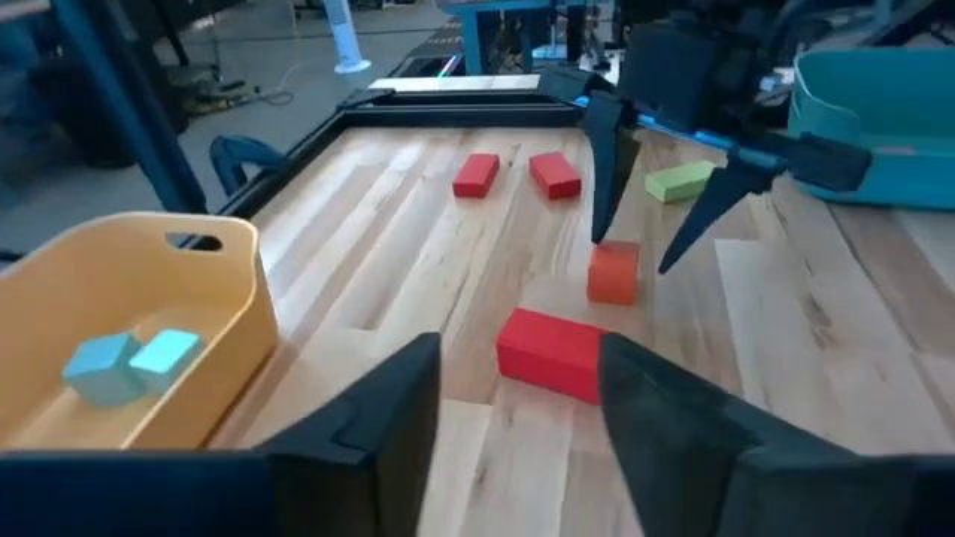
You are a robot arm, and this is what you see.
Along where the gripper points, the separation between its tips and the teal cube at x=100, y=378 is 14 cm.
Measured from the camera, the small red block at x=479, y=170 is 46 cm away.
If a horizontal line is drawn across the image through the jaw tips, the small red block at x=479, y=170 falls above it.
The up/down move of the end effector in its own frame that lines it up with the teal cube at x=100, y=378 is 10 cm down.
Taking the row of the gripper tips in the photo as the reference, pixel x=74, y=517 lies below it.
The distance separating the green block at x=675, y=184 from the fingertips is 34 cm.
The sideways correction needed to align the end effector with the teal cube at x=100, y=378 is 23 cm left.
